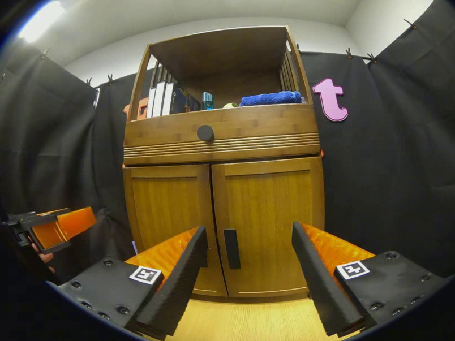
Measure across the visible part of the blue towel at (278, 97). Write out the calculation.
Physical span ≈ 18.0 cm
Edges: (241, 100), (301, 96)
Span in the image = √((301 − 241)² + (100 − 96)²) = 60 px
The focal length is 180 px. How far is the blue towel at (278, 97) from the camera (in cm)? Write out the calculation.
Distance from the camera = focal length × physical span / span in the image = 180 × 18.0 / 60 = 54.0 cm
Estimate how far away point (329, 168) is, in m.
0.857
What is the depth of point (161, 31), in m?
1.511
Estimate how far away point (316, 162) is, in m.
0.431
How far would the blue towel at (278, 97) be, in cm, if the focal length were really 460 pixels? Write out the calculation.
Distance from the camera = focal length × physical span / span in the image = 460 × 18.0 / 60 = 138.0 cm
